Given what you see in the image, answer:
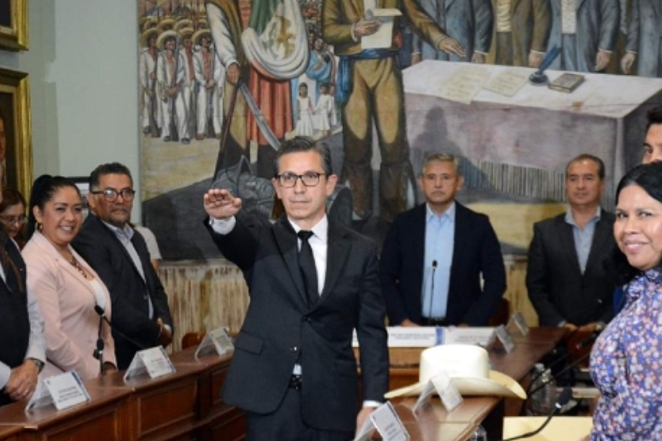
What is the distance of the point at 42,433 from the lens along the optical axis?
4060 millimetres

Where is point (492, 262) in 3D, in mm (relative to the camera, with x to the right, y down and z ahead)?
(849, 221, 6940)

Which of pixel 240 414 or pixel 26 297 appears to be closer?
pixel 26 297

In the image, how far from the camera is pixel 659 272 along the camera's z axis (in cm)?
293

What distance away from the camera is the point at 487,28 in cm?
848

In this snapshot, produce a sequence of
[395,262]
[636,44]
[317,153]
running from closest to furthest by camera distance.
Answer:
1. [317,153]
2. [395,262]
3. [636,44]

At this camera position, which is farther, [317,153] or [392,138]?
[392,138]

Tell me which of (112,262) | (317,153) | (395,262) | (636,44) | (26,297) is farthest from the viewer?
(636,44)

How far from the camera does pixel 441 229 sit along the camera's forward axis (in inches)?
277

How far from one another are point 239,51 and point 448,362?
5.12m

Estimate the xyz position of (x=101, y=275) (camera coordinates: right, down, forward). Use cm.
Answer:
(-99, 24, 565)

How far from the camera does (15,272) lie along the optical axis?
464 cm

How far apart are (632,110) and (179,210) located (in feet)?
9.90

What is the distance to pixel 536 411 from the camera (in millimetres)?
5346

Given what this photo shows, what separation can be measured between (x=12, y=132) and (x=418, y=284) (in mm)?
2881

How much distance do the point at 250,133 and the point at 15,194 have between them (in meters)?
2.11

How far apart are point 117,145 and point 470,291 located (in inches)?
119

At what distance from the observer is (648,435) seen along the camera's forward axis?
2.85m

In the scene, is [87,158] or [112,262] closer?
[112,262]

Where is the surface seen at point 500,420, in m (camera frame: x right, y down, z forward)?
(0.57, 0.67, 4.42)

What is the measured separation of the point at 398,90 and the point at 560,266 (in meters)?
2.03

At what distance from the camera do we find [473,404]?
3.82 metres

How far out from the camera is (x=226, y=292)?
344 inches
